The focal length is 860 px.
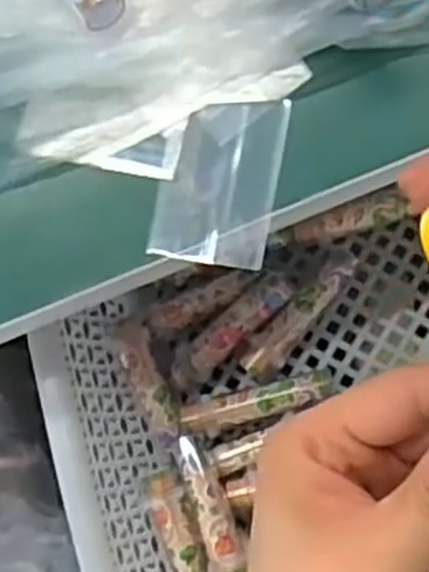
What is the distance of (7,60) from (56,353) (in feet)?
0.450

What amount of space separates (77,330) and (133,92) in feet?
0.435

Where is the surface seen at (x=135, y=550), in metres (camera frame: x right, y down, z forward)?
(-0.040, 0.132, 0.420)

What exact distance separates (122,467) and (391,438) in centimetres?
23.9

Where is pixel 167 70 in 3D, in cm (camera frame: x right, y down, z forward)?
(-1.7, -8.4, 35.6)

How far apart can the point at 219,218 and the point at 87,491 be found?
0.151m

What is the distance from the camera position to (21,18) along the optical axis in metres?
0.359

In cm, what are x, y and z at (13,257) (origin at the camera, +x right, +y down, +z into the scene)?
(-8.3, -1.1, 37.2)

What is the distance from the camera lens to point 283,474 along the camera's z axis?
22.9 cm

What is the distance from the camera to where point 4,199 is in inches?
14.65

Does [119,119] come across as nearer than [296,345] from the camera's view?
Yes

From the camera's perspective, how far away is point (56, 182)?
36.9 cm

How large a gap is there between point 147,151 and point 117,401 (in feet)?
0.489

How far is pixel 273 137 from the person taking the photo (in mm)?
347

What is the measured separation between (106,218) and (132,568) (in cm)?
17.2

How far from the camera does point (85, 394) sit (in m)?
0.429

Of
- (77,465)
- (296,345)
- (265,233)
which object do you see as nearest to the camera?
(265,233)

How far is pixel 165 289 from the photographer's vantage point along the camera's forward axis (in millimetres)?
489

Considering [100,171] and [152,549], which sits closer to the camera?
[100,171]

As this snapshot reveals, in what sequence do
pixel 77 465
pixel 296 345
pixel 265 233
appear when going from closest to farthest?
pixel 265 233 → pixel 77 465 → pixel 296 345

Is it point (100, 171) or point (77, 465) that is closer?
point (100, 171)

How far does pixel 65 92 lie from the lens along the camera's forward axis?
37.3cm

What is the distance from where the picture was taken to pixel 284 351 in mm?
447
